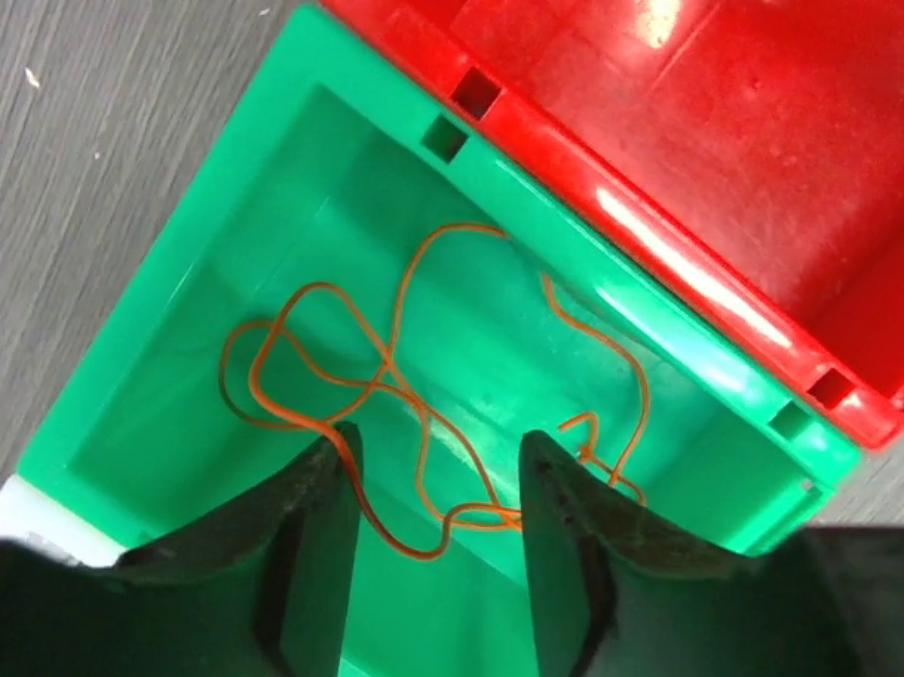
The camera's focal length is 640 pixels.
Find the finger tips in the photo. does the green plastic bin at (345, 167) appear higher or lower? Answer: higher
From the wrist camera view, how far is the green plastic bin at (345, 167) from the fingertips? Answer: 90 millimeters
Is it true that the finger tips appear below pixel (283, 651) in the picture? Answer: no
